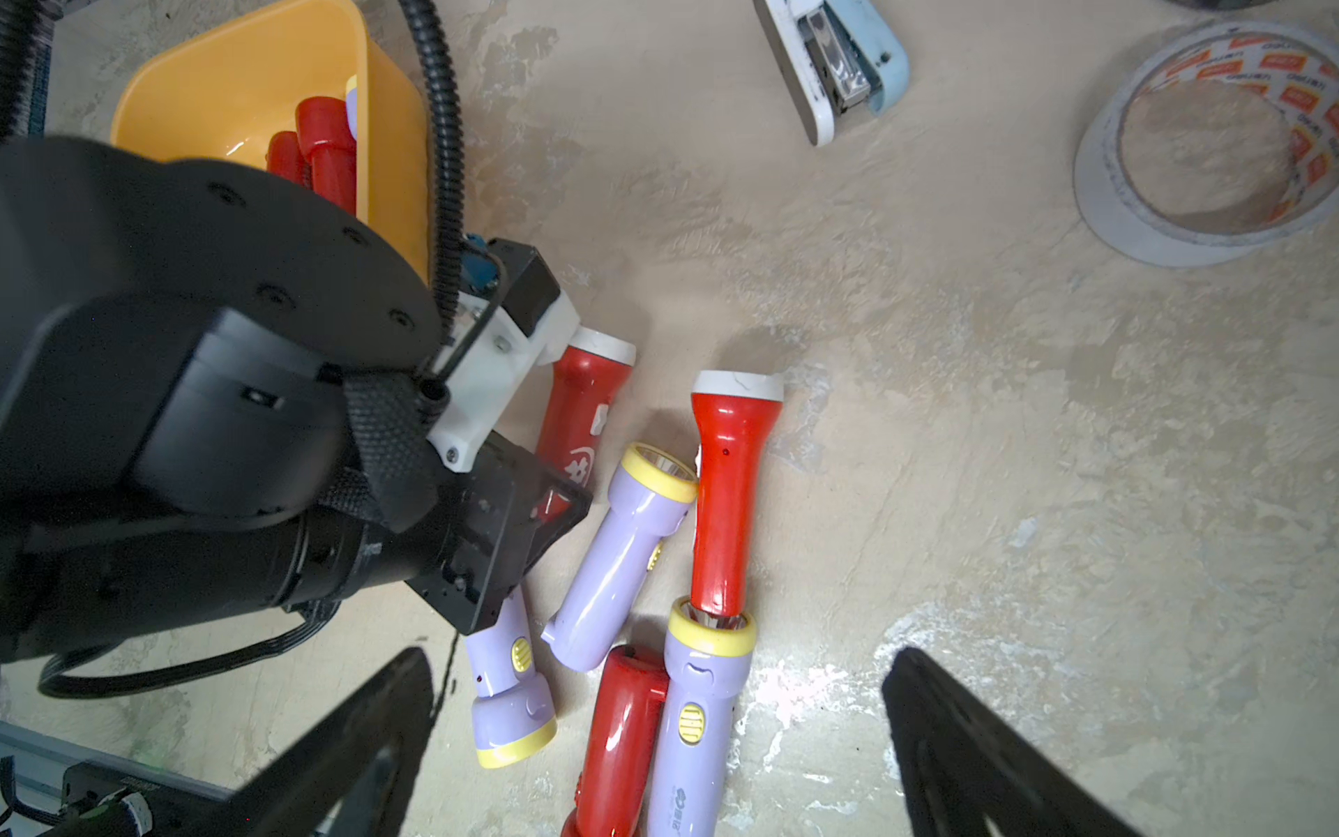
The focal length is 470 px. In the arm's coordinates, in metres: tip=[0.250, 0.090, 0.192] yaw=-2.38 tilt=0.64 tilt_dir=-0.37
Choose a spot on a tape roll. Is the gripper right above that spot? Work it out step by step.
Tape roll: pixel (1215, 146)
Spot straight below the gripper: (759, 545)
Gap right in the image ≈ 0.212 m
Gap up in the image ≈ 0.182 m
Image right, in the arm's axes = (cos(yaw), sin(yaw)) = (cos(-2.38), sin(-2.38)) = (-0.724, -0.690)
Image up, in the arm's axes = (-sin(yaw), cos(yaw)) = (0.690, -0.724)
Move = gap right × image right + gap up × image up = 0.212 × (-0.724, -0.690) + 0.182 × (0.690, -0.724) = (-0.028, -0.278) m
New position = tip + move = (0.250, 0.090) + (-0.028, -0.278) = (0.222, -0.188) m
Distance to move = √((-0.028)² + (-0.278)²) = 0.279 m
Lined up (within 0.02 m)? 0.279 ≥ 0.02, so no
